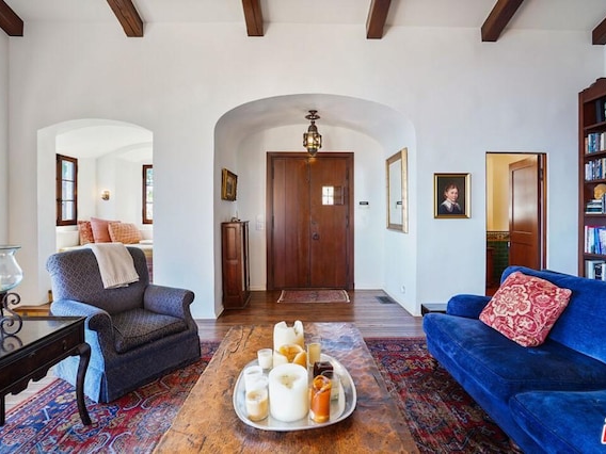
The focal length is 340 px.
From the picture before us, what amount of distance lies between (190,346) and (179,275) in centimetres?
147

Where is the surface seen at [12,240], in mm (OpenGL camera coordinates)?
(-3420, -157, -4140)

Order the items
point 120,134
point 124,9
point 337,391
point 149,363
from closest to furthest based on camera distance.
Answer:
point 337,391 < point 149,363 < point 124,9 < point 120,134

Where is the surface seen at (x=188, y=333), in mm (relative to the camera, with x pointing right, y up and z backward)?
(-891, -827, -2704)

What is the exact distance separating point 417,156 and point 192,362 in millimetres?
3230

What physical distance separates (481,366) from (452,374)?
504 millimetres

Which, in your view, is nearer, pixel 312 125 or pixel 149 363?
pixel 149 363

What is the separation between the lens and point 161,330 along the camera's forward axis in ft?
8.18

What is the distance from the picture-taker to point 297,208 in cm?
557

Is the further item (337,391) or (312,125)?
(312,125)

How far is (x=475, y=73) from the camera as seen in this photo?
13.4 ft

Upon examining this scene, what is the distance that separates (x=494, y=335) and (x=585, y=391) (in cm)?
55

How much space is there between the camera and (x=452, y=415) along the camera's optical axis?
2.05 m

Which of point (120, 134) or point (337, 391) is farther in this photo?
point (120, 134)

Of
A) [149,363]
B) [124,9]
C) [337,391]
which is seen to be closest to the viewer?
[337,391]

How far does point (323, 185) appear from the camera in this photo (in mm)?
5563

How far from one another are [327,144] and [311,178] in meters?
0.60

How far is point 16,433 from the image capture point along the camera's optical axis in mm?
1947

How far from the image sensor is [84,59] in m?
4.06

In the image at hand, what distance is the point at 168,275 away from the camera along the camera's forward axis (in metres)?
4.06

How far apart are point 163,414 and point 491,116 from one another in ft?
14.5

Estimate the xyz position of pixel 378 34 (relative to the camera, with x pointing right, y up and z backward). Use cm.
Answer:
(88, 224, -398)

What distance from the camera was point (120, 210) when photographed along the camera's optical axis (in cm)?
719
